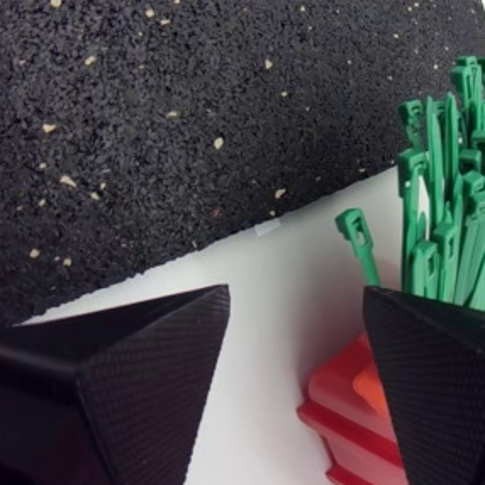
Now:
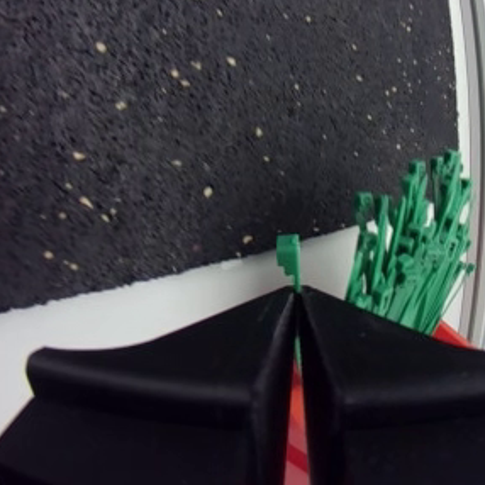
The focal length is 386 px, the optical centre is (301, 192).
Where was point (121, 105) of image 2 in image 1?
[90, 60]
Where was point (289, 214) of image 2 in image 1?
[326, 156]
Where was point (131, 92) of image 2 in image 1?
[100, 43]
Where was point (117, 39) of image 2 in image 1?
out of view
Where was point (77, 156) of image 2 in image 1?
[47, 129]
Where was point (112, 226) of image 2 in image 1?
[105, 203]
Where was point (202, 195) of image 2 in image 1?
[212, 148]
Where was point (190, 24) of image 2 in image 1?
out of view
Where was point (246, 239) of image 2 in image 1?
[279, 194]
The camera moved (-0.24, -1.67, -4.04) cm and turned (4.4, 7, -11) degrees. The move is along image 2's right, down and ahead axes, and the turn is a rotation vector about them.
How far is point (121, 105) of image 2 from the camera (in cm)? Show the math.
Match in image 1: (90, 60)
Lens distortion: too large to triangulate
Estimated depth ≈ 15.8 cm
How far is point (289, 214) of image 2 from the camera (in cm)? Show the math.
Match in image 1: (326, 156)
Lens distortion: small
Corrected for the turn = (326, 156) rotated by (-4.4, -7, 11) degrees = (283, 187)
Shift in y = 187 - 214 = -27 px
Pixels from centre = 187 - 192 = -5 px
Depth = (focal length × move down - pixels from centre × move ahead) / shift = (386 × (-1.67) - (-5) × (-4.04)) / (-27) = (-644.62 - 20.2) / (-27) = -664.82 / (-27) = 24.6 cm
